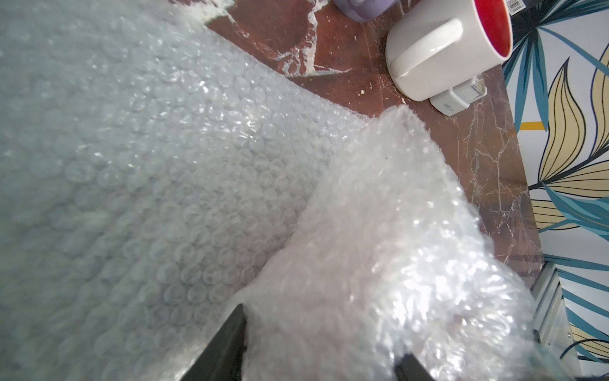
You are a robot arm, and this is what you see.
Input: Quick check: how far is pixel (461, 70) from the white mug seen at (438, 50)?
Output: 43 millimetres
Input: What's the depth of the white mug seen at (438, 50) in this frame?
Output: 170 millimetres
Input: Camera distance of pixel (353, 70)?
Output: 202 millimetres
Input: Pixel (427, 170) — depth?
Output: 77 millimetres
